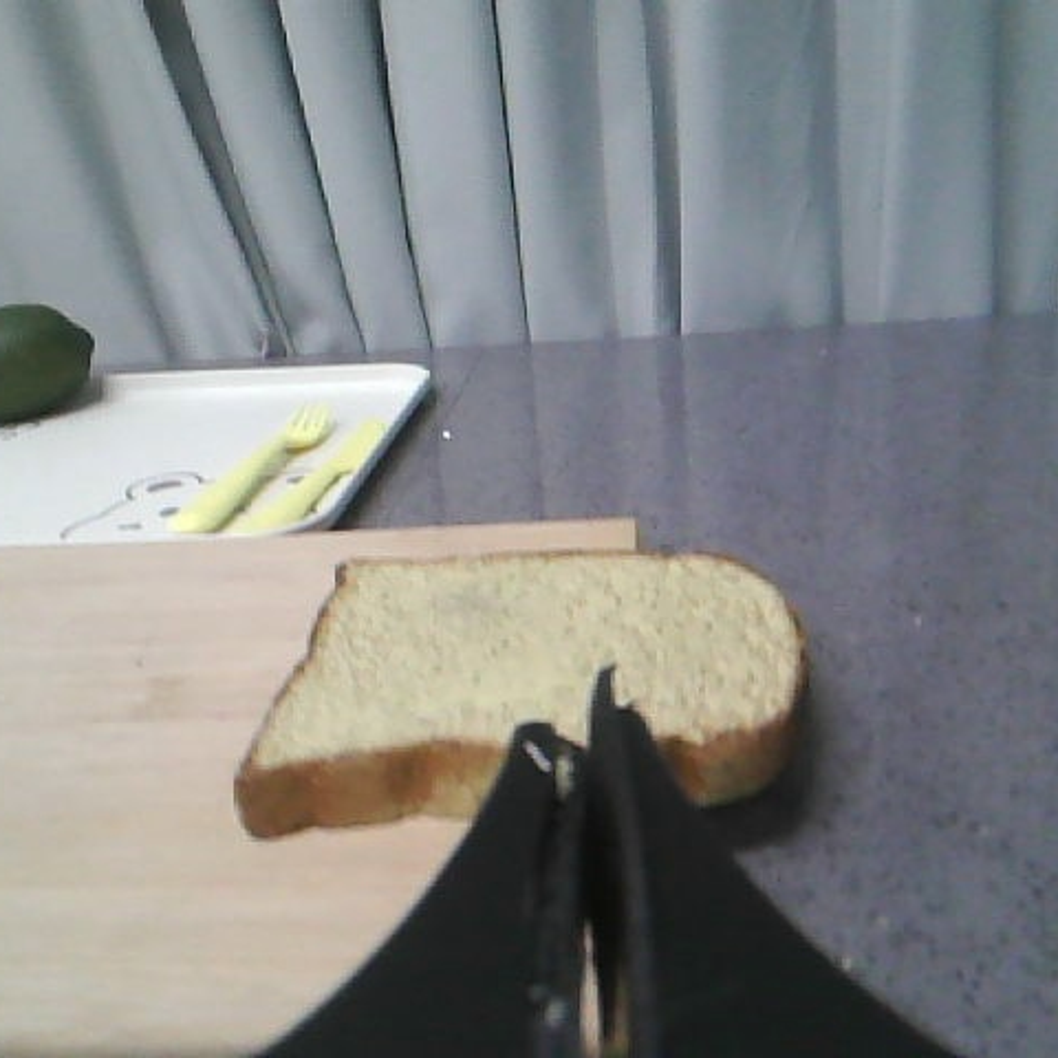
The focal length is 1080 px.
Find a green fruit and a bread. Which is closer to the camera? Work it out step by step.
Green fruit: pixel (18, 362), depth ≈ 63.6 cm
Bread: pixel (433, 655), depth ≈ 30.3 cm
Comparison: 30.3 < 63.6
Closer: bread
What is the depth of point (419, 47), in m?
0.70
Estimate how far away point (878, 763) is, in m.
0.30
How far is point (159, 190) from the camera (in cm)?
74.5
